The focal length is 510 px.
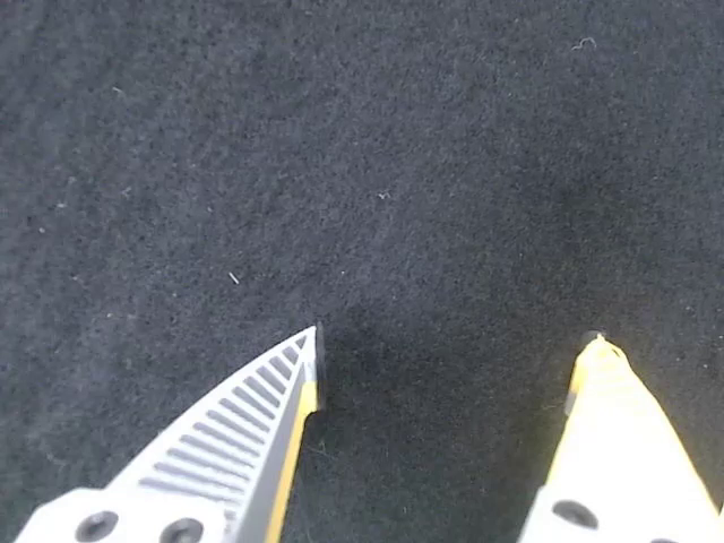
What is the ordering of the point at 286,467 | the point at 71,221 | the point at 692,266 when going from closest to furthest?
the point at 286,467 < the point at 71,221 < the point at 692,266

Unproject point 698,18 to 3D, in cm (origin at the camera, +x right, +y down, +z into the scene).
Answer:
(10.8, -7.6, 15.9)

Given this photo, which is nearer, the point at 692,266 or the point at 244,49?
the point at 244,49

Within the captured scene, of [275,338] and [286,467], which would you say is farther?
[275,338]

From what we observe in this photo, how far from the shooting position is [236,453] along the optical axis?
88 mm

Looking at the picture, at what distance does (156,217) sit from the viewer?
131 millimetres

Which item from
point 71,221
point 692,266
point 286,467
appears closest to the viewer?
point 286,467

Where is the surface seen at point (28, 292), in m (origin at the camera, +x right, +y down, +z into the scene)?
(-0.078, 0.007, 0.126)

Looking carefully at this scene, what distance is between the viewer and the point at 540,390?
0.149 meters

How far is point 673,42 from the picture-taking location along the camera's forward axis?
6.18 inches

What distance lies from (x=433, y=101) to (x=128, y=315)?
9.9 cm

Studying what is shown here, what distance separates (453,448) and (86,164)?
12.3cm

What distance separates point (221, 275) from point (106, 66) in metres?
0.059

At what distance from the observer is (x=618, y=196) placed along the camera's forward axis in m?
0.154

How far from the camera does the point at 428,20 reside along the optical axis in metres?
0.144

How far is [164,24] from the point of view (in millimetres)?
132

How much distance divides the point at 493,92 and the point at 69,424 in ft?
0.468

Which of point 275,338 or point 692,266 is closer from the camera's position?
point 275,338

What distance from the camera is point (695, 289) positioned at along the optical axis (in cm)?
15.8

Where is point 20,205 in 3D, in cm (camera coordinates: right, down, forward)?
(-8.0, -1.5, 12.6)

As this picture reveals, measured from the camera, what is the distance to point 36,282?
12.6 cm

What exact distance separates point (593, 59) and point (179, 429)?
149 millimetres

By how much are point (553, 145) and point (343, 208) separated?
2.57 inches
